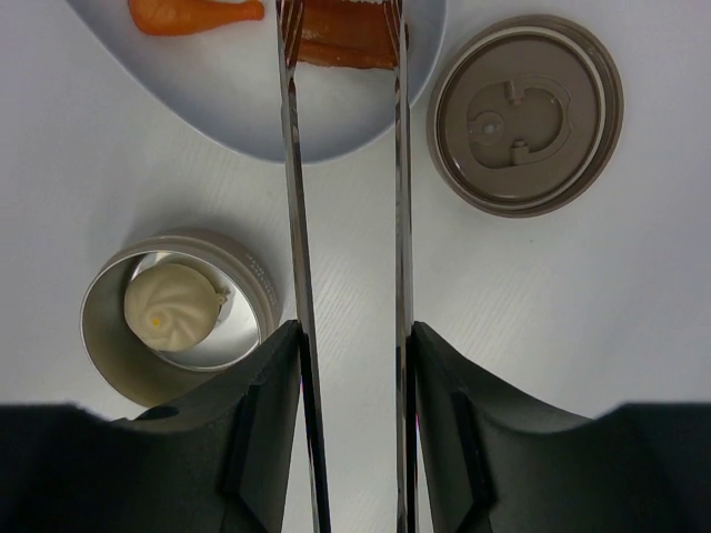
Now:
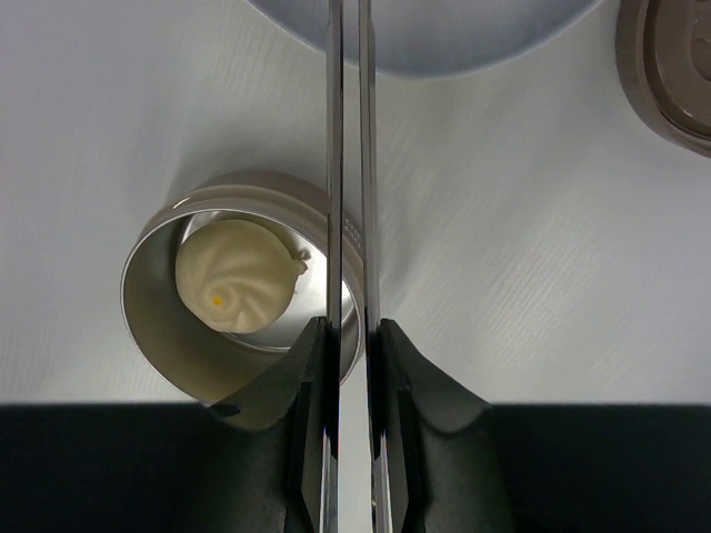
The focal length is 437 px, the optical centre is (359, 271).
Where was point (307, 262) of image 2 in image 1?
[227, 296]
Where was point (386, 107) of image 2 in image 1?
[283, 186]
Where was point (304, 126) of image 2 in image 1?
[226, 197]
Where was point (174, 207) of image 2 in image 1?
[129, 249]
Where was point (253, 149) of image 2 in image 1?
[189, 213]
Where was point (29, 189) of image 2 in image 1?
[7, 241]
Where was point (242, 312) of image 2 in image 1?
[175, 331]
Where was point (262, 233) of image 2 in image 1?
[193, 273]
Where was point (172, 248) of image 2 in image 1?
[123, 285]
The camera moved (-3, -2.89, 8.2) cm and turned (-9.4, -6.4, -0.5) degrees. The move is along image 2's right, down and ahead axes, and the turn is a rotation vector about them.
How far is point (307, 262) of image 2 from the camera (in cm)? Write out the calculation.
Match in image 1: (227, 296)
Lens distortion: small
Without the rotation = (227, 296) rotated by (9.4, 6.4, 0.5) degrees = (278, 223)
Shift in y = 223 - 262 = -39 px
Pixels from centre = 223 - 271 = -48 px
Depth = (focal length × move down - pixels from centre × move ahead) / shift = (437 × (-2.89) - (-48) × 8.2) / (-39) = (-1262.93 - (-393.6)) / (-39) = -869.33 / (-39) = 22.3 cm
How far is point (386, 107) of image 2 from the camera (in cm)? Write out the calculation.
Match in image 1: (283, 186)
Lens distortion: small
Without the rotation = (283, 186) rotated by (9.4, 6.4, 0.5) degrees = (331, 110)
Shift in x = 331 - 386 = -55 px
Pixels from centre = 331 - 359 = -28 px
Depth = (focal length × move right - pixels from centre × move ahead) / shift = (437 × (-3) - (-28) × 8.2) / (-55) = (-1311 - (-229.6)) / (-55) = -1081.4 / (-55) = 19.7 cm
